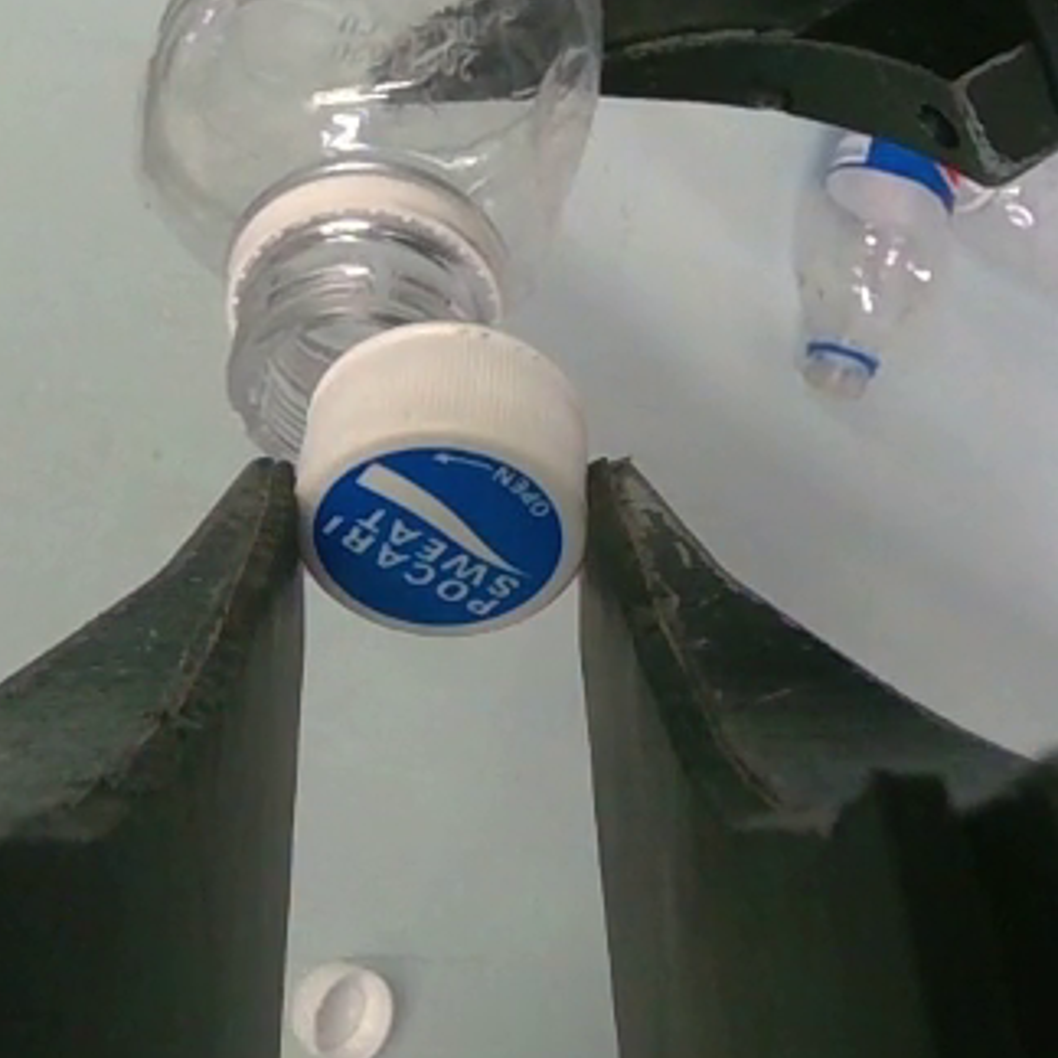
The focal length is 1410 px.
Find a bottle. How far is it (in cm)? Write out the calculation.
Position in the image: (373, 66)
Opposite edges: (151, 195), (560, 195)
Apparent size = 560 - 151 = 409 px
True size ~ 5.3 cm
Depth = focal length * true size / apparent size = 1410 * 5.3 / 409 = 18.3 cm
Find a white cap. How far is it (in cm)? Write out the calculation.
Position in the image: (442, 475)
Opposite edges: (442, 324), (442, 631)
Apparent size = 631 - 324 = 307 px
True size ~ 3.1 cm
Depth = focal length * true size / apparent size = 1410 * 3.1 / 307 = 14.2 cm
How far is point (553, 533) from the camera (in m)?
0.14
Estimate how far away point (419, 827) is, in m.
0.49
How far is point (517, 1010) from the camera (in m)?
0.51
